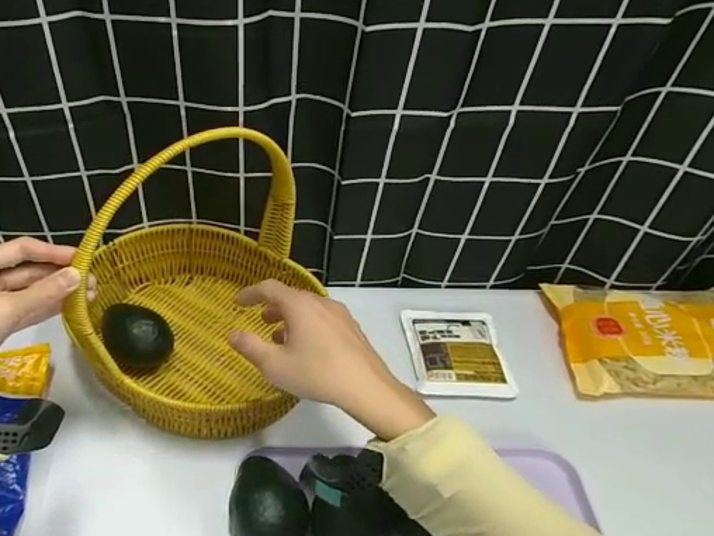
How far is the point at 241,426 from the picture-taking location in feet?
1.93

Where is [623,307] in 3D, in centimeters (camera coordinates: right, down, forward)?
(27.3, 4.6, 75.2)

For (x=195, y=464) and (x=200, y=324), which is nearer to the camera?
(x=195, y=464)

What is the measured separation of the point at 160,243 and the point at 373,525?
38.2 cm

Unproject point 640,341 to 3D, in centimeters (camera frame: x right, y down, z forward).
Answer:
(27.7, 8.2, 72.0)

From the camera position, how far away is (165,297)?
28.23 inches

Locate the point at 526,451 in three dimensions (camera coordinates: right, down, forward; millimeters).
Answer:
(151, 185, 637)

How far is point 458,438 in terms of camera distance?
1.336 ft

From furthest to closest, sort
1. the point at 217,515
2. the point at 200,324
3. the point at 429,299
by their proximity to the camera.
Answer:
the point at 429,299 > the point at 200,324 > the point at 217,515

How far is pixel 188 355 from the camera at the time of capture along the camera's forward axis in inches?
25.88

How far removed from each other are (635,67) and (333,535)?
0.50 metres

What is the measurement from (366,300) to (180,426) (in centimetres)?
26.2

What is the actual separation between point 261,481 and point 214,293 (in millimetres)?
263

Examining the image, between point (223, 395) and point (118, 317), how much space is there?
0.13 m

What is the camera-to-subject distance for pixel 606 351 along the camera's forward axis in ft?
2.34

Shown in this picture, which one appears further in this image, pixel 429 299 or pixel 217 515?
pixel 429 299

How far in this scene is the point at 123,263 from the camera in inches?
27.14

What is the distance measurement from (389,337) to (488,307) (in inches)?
4.88

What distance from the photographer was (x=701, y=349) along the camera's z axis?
0.73m

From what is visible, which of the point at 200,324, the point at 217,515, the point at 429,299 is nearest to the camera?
the point at 217,515

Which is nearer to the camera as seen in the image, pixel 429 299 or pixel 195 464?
pixel 195 464

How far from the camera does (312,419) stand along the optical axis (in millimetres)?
598

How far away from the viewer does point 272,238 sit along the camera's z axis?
67.4cm
